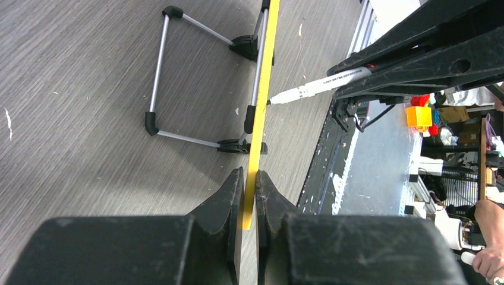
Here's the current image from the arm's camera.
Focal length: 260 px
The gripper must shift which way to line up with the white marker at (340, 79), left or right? Right
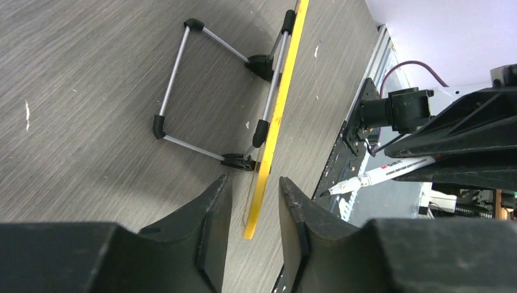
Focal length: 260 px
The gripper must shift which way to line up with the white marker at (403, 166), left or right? Right
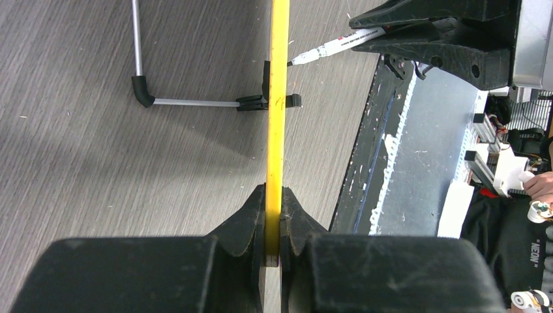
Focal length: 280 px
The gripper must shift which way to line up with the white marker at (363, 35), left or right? Right
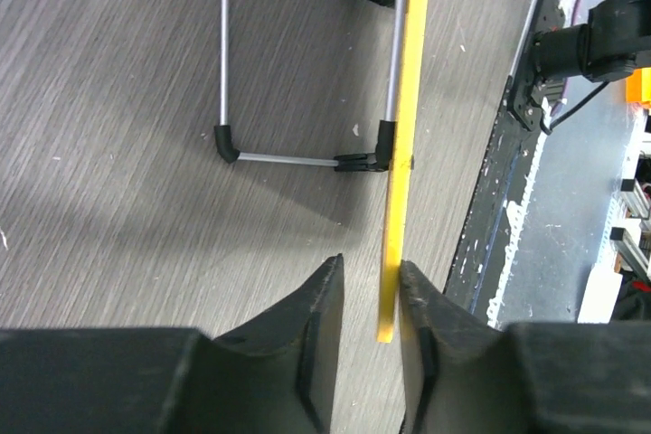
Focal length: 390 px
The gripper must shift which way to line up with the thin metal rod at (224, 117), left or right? Left
